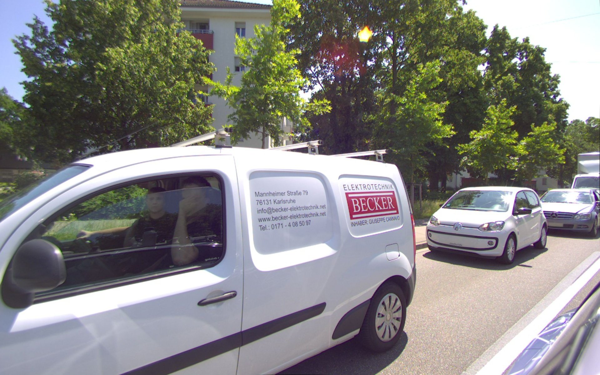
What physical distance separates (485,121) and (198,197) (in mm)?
26319

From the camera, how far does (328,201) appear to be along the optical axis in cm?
250

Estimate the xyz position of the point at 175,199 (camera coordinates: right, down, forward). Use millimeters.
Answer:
(-675, 82, 1736)

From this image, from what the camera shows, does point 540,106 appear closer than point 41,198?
No

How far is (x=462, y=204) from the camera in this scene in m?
8.12

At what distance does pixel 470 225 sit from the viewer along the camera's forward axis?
6.22 meters

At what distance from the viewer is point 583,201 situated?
33.1 ft

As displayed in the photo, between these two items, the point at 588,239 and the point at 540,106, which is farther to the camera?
the point at 540,106

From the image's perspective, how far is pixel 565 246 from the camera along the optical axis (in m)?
7.58

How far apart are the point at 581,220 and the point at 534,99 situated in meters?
28.7

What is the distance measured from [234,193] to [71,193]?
810 mm

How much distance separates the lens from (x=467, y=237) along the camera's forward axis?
613cm

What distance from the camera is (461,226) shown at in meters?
6.27

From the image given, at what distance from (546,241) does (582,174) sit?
12.5 metres

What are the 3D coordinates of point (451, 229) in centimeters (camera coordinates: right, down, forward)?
(320, 91, 640)

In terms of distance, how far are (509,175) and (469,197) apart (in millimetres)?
28800

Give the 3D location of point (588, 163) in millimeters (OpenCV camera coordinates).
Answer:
(15792, -1049, 16728)

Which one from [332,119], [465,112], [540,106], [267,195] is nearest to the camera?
[267,195]

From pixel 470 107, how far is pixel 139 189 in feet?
87.9

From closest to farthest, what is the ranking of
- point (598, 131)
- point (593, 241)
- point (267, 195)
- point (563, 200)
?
point (267, 195), point (593, 241), point (563, 200), point (598, 131)

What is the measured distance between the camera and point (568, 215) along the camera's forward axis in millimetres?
9487

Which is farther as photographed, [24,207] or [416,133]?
[416,133]

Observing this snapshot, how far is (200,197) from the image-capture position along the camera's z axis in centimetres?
197
